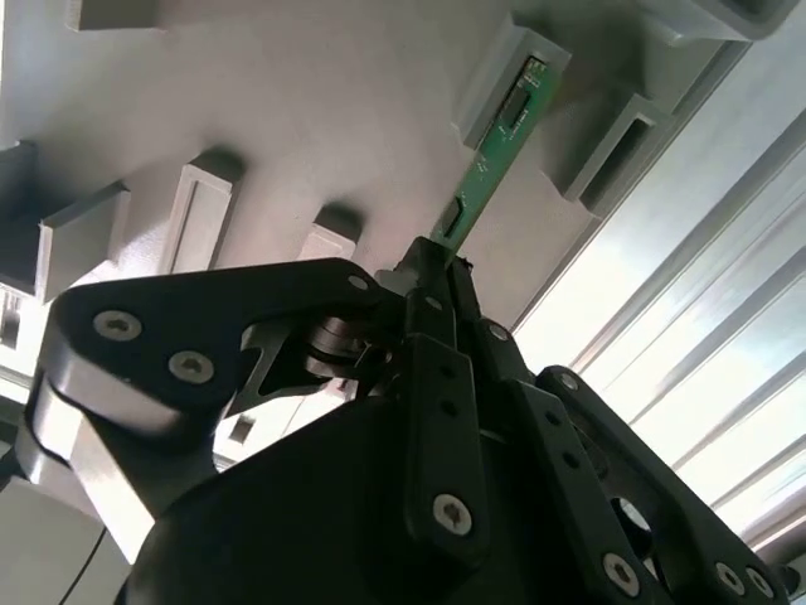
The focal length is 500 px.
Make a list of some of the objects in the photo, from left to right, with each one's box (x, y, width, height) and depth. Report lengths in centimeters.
- gray plastic slot holder: [0, 141, 128, 161], 15.8 cm
- gray plastic block: [160, 150, 84, 125], 17.4 cm
- gray plastic slot holder: [453, 15, 117, 134], 14.0 cm
- gray plastic slot holder: [560, 93, 109, 123], 14.9 cm

